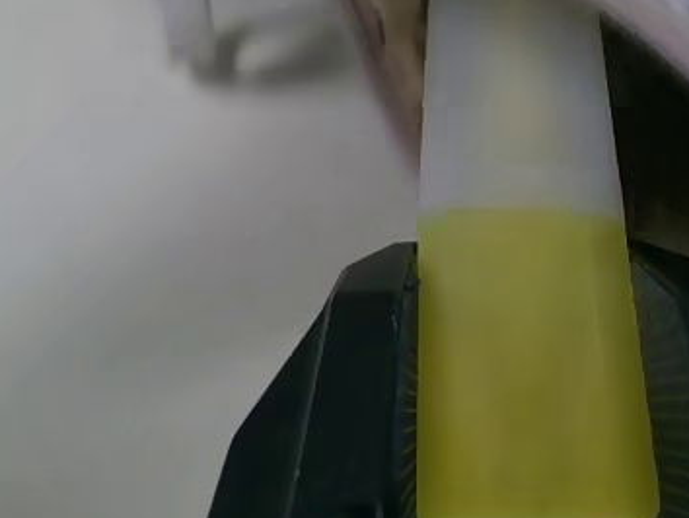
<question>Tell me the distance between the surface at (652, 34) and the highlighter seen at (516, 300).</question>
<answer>About 38 millimetres</answer>
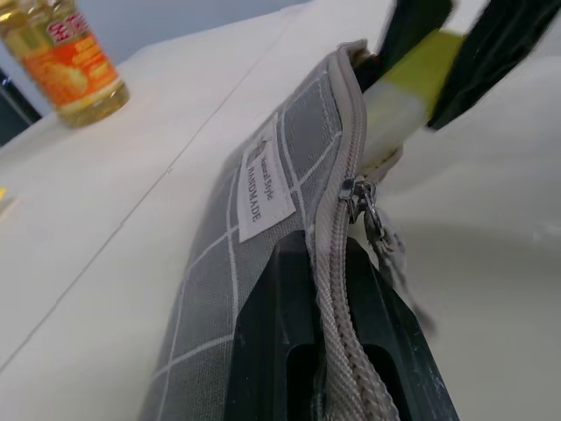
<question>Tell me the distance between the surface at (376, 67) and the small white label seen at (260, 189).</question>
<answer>About 72 millimetres</answer>
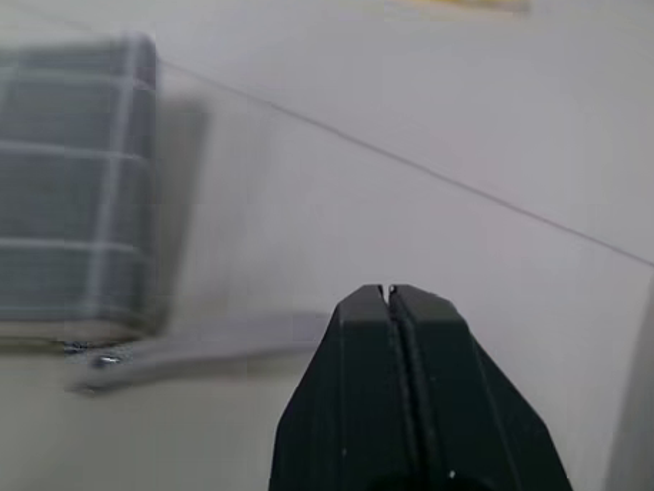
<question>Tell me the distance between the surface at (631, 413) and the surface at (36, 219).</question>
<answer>About 185 millimetres</answer>
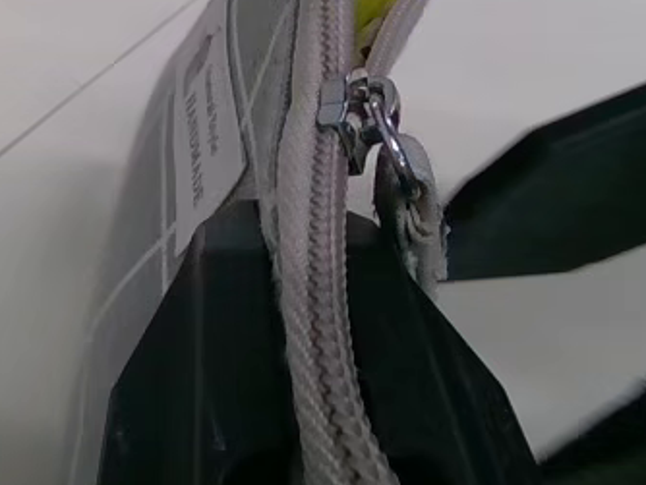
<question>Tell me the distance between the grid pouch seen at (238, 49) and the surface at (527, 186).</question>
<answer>About 56 millimetres</answer>
